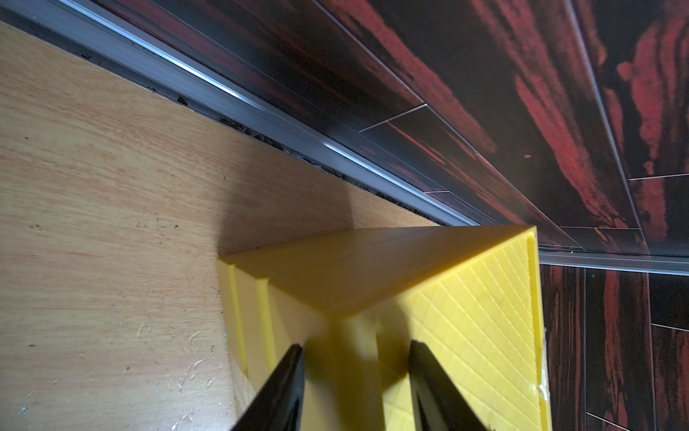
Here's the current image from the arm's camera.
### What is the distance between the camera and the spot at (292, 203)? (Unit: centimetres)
~30.9cm.

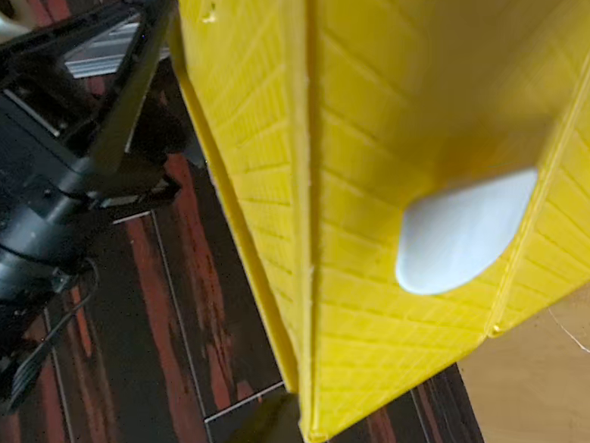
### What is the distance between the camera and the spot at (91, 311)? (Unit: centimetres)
~65.3cm.

